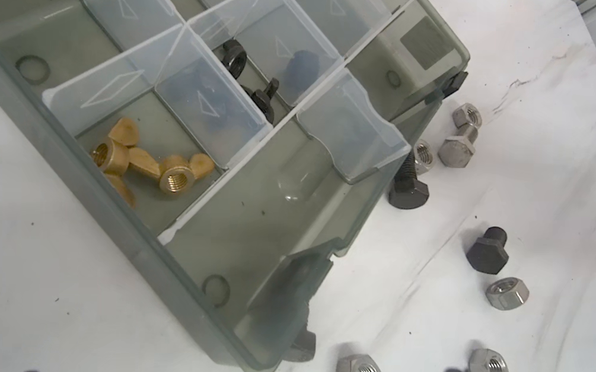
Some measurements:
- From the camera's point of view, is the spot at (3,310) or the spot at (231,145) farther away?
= spot at (231,145)
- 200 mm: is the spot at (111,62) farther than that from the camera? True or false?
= False
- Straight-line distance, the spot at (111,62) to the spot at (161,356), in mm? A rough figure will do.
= 125
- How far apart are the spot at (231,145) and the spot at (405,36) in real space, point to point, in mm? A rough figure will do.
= 221
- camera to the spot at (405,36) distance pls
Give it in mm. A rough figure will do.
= 358
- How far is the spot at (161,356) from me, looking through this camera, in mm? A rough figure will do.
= 183
